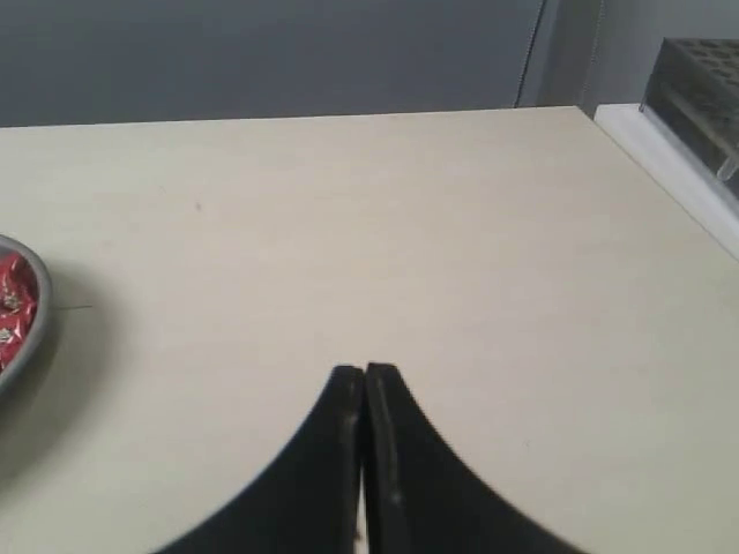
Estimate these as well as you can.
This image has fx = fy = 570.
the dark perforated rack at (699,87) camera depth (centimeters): 55.4
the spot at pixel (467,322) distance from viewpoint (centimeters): 41.0
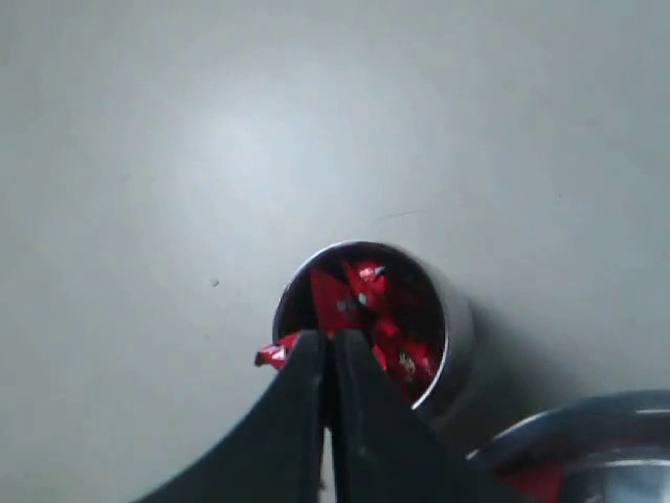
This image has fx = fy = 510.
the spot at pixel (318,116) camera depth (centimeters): 30.7
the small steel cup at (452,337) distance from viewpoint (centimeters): 18.1
